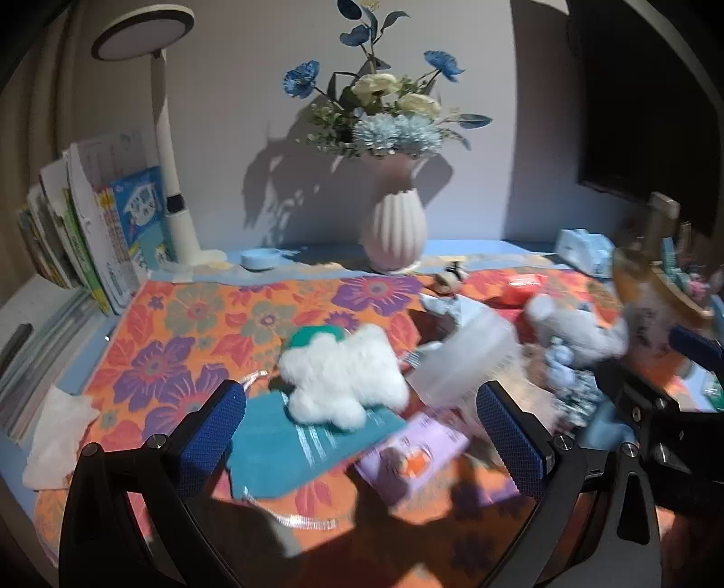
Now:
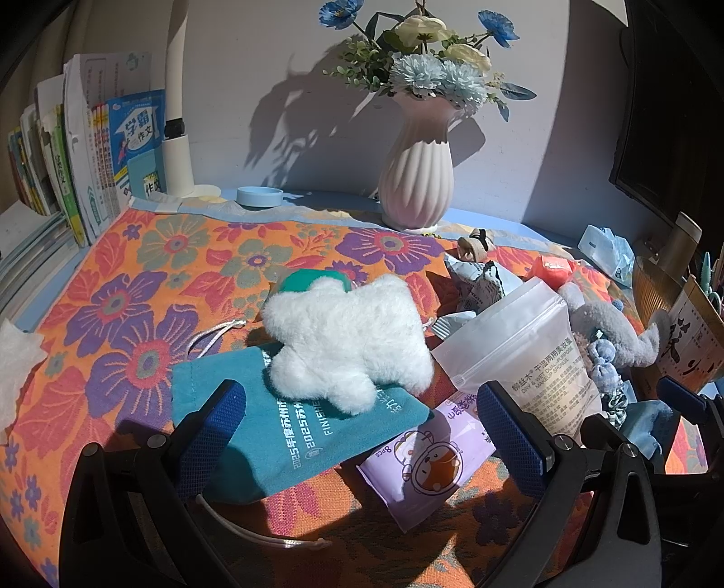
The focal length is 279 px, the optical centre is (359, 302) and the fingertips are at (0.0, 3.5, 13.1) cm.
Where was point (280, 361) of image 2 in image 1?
[295, 398]
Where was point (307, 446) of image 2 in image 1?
[320, 455]
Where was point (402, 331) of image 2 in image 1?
[380, 367]
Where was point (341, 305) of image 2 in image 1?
[334, 354]
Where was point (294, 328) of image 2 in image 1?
[302, 374]
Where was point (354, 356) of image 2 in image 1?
[346, 389]
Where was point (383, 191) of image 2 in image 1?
[366, 240]
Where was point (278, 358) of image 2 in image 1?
[293, 396]
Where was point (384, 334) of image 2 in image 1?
[366, 371]
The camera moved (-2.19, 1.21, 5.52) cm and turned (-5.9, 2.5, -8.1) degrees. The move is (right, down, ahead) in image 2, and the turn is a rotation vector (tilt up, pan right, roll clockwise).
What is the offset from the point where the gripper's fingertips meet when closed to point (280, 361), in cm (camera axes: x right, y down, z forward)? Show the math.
Match in image 1: (295, 398)
Lens distortion: small
With the camera's turn undone = (295, 398) rotated by (5.9, -2.5, 8.1) degrees = (273, 357)
Shift in x = 273 − 280 = -7 px, too small to triangulate
Estimated depth ≈ 13.2 cm
Right of the camera ≈ -3.9 cm
Down from the camera ≈ 2.9 cm
Offset = (right, down, depth) − fingertips = (-3.9, 2.9, 13.2) − (0.0, 3.5, 13.1) = (-3.9, -0.6, 0.1) cm
Between the fingers? maybe
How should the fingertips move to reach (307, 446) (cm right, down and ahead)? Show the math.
Match in image 1: (320, 455)
Lens distortion: too large to triangulate
Estimated depth ≈ 12.1 cm
Right of the camera ≈ -2.5 cm
Down from the camera ≈ 7.0 cm
Offset = (right, down, depth) − fingertips = (-2.5, 7.0, 12.1) − (0.0, 3.5, 13.1) = (-2.5, 3.5, -1.0) cm
Between the fingers? no
